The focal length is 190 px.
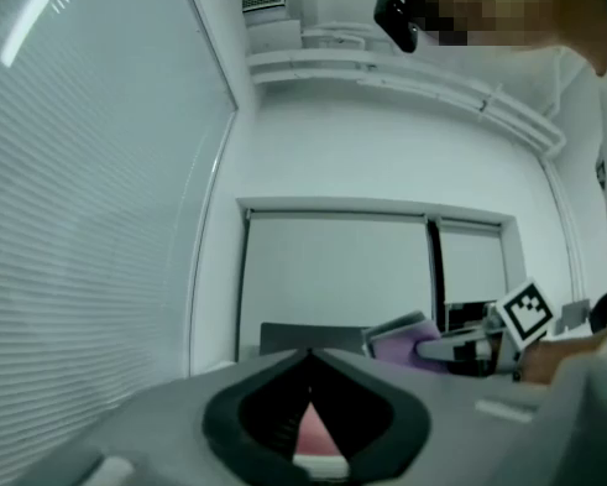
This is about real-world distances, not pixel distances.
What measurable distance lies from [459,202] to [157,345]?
6.660 ft

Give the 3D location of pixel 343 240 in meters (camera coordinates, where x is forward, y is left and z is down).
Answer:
(1.299, -0.279, -0.019)

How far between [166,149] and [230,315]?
102.1cm

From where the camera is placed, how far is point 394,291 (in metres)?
1.17

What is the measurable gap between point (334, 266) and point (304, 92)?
1.83 metres

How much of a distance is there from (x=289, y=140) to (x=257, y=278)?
1130 mm

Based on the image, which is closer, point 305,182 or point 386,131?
point 305,182

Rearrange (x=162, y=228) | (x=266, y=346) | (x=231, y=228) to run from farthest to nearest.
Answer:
(x=231, y=228) > (x=266, y=346) > (x=162, y=228)

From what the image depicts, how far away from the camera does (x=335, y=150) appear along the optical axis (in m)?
1.38

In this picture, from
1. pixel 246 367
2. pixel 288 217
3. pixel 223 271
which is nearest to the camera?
pixel 246 367

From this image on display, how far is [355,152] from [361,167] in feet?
0.51

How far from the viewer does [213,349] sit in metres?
0.89

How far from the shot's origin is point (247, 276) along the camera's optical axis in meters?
1.24

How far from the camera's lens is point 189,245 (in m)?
0.83

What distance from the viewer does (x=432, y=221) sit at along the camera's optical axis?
4.482 ft

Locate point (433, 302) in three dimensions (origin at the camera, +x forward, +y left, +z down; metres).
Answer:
(1.135, -0.930, 0.411)

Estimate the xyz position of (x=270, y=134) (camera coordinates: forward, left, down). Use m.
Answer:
(1.484, 0.283, -0.941)

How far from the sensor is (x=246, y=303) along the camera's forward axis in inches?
46.29

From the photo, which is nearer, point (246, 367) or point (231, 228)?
point (246, 367)

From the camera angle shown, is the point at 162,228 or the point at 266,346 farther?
the point at 266,346

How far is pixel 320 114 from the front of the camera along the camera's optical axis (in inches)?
60.87

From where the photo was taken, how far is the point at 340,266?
1.24 m

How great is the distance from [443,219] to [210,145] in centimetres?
177.1
